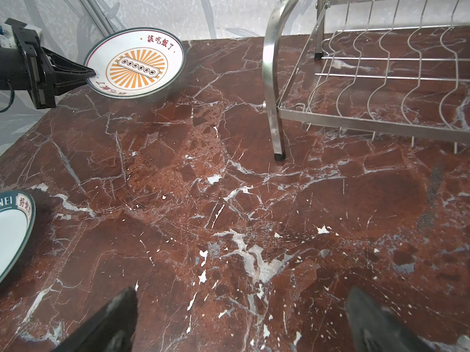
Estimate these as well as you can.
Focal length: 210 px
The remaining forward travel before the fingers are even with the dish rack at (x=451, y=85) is 25.8 cm.
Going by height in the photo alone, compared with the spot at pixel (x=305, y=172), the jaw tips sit lower.
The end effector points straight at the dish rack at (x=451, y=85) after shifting 29.6 cm right and 6.4 cm up.
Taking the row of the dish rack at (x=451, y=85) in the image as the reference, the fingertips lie below it.
